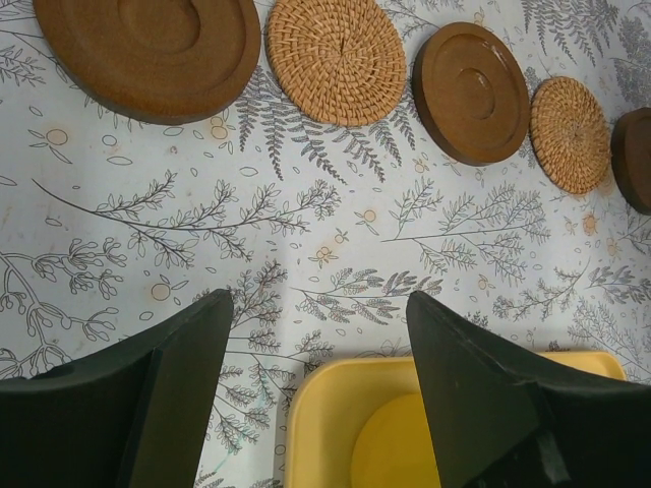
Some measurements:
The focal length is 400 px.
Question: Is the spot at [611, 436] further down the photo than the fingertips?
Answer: Yes.

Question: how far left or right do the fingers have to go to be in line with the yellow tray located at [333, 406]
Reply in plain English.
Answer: Probably 0.7 cm right.

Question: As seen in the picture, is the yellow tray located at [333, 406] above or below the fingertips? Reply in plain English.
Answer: The yellow tray located at [333, 406] appears below the fingertips in the picture.

